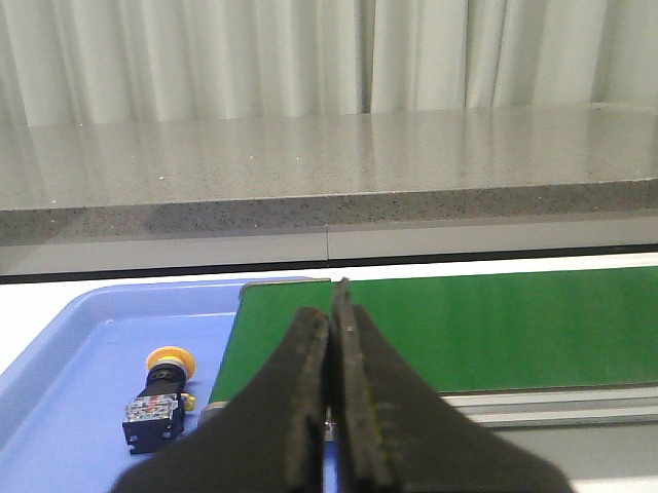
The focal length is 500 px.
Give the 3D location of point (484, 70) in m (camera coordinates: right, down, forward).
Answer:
(0.327, -0.324, 1.071)

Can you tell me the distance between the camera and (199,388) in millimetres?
421

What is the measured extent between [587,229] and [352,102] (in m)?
0.600

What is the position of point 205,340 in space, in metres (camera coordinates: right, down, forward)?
(-0.119, 0.112, 0.483)

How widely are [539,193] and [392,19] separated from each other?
585 mm

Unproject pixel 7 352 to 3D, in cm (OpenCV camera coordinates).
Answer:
(-30.1, 12.1, 47.5)

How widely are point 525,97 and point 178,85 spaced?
74.4 cm

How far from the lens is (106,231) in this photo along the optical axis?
598mm

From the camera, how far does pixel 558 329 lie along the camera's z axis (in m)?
0.359

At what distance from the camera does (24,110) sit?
108.0 cm

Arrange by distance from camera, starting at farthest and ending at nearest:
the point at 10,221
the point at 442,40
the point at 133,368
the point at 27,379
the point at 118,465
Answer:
the point at 442,40, the point at 10,221, the point at 133,368, the point at 27,379, the point at 118,465

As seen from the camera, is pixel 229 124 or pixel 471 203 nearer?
pixel 471 203

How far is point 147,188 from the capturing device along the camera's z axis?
0.644 meters

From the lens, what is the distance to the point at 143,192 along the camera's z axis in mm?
625

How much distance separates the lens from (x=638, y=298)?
0.390 meters

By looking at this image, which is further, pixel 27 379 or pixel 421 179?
pixel 421 179

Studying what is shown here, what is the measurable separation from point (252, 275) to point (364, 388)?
544mm

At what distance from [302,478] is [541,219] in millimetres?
606

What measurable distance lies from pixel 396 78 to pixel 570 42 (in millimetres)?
363

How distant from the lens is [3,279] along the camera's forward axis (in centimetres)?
62.0

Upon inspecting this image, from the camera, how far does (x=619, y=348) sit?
0.333m

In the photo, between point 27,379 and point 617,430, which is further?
point 27,379

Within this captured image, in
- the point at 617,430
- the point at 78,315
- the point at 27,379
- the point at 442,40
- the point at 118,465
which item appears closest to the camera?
the point at 617,430
